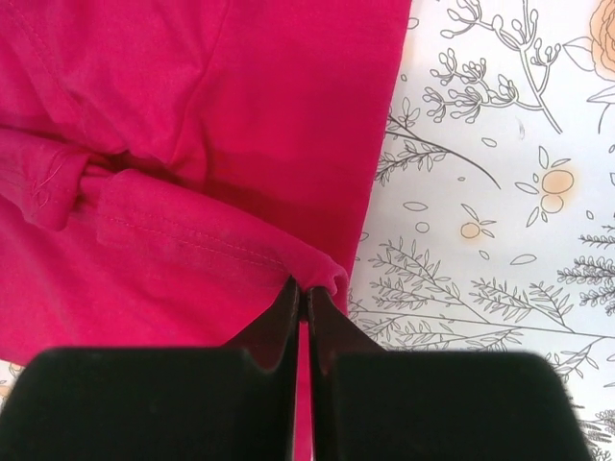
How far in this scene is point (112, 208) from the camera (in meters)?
0.17

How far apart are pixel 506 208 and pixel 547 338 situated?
0.239ft

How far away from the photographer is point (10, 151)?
6.88 inches

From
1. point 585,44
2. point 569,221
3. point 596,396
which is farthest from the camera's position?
point 596,396

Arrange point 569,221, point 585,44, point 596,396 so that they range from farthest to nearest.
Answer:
point 596,396, point 569,221, point 585,44

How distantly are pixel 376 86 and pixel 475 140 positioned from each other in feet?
0.17

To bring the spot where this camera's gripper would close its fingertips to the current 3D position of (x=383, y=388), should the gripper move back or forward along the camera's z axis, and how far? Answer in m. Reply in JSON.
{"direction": "back", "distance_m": 0.118}

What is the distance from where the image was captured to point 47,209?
169mm

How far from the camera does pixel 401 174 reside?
179 mm

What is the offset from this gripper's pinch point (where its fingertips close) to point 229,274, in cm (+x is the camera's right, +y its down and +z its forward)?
(-3.2, -0.2, 1.2)

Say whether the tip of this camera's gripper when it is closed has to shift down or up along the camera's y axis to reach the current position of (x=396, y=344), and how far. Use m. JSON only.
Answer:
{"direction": "down", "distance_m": 0.041}

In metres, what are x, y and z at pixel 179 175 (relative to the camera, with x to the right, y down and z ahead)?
(-0.061, -0.028, 0.177)

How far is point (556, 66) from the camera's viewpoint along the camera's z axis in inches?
6.08

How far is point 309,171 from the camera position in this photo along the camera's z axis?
17.7 centimetres

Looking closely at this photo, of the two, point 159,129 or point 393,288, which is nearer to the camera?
point 159,129

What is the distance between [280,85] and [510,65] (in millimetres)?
99

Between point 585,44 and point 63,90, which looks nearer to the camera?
point 585,44

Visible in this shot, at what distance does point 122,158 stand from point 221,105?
0.06 m

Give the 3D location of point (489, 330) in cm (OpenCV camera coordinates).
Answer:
(9.4, 5.0, 19.5)

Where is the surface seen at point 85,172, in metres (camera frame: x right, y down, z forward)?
(-0.101, -0.028, 0.170)

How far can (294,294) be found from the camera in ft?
0.40

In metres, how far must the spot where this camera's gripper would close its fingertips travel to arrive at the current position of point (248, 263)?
0.03

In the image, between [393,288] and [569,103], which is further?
[393,288]

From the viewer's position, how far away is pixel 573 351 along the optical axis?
0.19 m

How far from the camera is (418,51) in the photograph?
0.16 metres

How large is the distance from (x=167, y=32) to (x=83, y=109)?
5.4cm

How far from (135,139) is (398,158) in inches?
4.71
